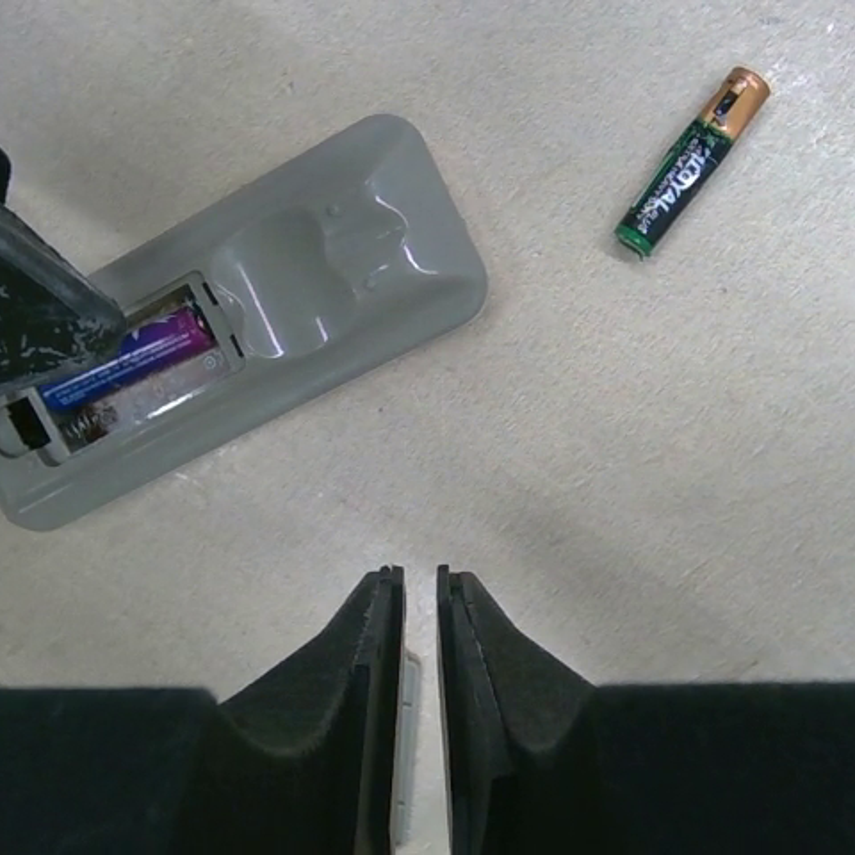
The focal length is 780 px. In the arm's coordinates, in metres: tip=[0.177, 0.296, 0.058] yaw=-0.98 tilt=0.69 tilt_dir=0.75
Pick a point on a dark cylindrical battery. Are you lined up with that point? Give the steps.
Dark cylindrical battery: at (713, 132)
Spot straight below the gripper: (447, 518)
Gap right in the image ≈ 0.057 m
Gap up in the image ≈ 0.089 m
Image right, in the arm's axes = (cos(yaw), sin(yaw)) = (cos(-0.98), sin(-0.98)) = (0.557, -0.830)
Image up, in the arm's axes = (-sin(yaw), cos(yaw)) = (0.830, 0.557)
Move = gap right × image right + gap up × image up = 0.057 × (0.557, -0.830) + 0.089 × (0.830, 0.557) = (0.106, 0.002) m
Target = tip + move = (0.177, 0.296) + (0.106, 0.002) = (0.283, 0.298) m
Length of the move = √(0.106² + 0.002²) = 0.106 m
Lined up (within 0.02 m)? 0.106 ≥ 0.02, so no
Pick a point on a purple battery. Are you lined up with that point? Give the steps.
Purple battery: at (173, 337)
Spot straight below the gripper: (447, 518)
Gap right in the image ≈ -0.060 m
Gap up in the image ≈ 0.045 m
Image right, in the arm's axes = (cos(yaw), sin(yaw)) = (cos(-0.98), sin(-0.98)) = (0.557, -0.830)
Image up, in the arm's axes = (-sin(yaw), cos(yaw)) = (0.830, 0.557)
Move = gap right × image right + gap up × image up = -0.060 × (0.557, -0.830) + 0.045 × (0.830, 0.557) = (0.004, 0.075) m
Target = tip + move = (0.177, 0.296) + (0.004, 0.075) = (0.181, 0.371) m
Length of the move = √(0.004² + 0.075²) = 0.075 m
Lined up (within 0.02 m)? 0.075 ≥ 0.02, so no
